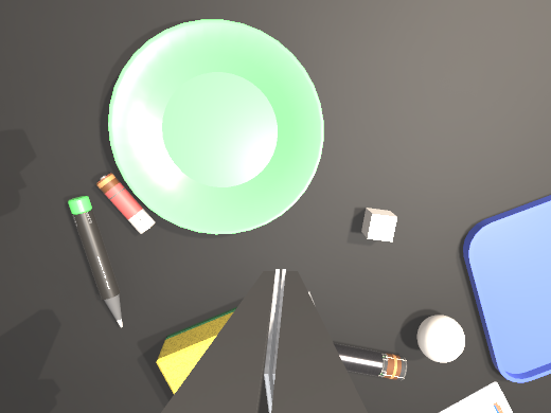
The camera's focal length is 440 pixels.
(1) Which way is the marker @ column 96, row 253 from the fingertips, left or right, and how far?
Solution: left 159 mm
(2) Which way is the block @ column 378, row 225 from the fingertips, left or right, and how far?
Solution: right 60 mm
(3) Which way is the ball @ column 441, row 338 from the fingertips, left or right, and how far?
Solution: right 115 mm
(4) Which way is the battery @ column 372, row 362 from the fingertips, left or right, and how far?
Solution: right 61 mm
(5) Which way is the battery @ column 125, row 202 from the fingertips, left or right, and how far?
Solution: left 134 mm
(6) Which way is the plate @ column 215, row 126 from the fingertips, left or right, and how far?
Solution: left 67 mm
